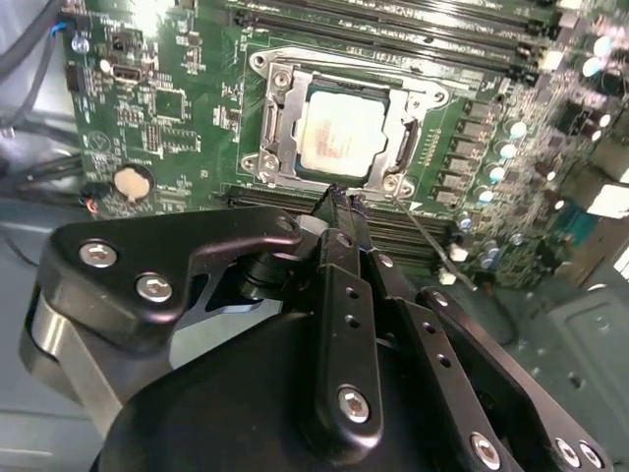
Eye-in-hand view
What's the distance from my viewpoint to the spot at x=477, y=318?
24.8 centimeters
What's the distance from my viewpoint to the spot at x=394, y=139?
20.8 centimeters
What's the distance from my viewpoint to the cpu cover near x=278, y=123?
20.6 centimeters
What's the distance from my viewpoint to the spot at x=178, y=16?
18.2 centimeters
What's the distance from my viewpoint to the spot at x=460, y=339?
10.4 centimeters
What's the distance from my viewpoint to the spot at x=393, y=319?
9.9 centimeters
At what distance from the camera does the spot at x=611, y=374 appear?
18.5 centimeters
